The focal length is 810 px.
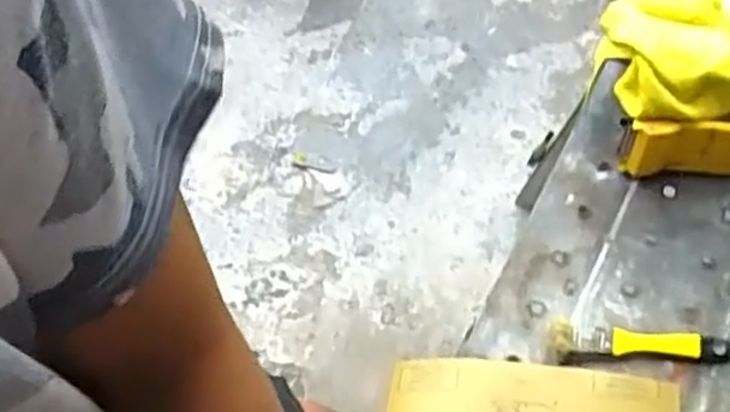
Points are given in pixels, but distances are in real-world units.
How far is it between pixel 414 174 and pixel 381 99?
18.7 centimetres

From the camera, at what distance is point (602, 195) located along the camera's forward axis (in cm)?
68.9

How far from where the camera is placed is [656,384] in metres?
0.60

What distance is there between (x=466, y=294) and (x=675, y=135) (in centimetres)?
74.7

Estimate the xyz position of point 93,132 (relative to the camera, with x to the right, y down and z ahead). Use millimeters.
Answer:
(-76, -20, 230)

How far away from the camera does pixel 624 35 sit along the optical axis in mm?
654

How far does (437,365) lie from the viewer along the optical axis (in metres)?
0.63

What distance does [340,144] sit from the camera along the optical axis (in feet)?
5.00

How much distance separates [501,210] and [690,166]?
2.496 ft

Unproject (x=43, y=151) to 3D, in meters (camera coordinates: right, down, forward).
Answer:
(-0.083, -0.014, 0.214)

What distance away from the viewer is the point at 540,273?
65.9 centimetres

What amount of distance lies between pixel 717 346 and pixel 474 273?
2.526ft

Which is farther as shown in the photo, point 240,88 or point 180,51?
point 240,88

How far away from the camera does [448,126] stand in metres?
1.54

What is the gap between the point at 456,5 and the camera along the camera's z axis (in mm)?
1677

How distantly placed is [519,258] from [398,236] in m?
0.75

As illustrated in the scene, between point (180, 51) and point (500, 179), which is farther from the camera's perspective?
point (500, 179)

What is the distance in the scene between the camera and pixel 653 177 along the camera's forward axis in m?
0.69

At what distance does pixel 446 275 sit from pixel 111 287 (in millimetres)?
1148

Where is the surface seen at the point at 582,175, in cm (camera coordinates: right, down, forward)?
(19.3, -2.6, 70.3)
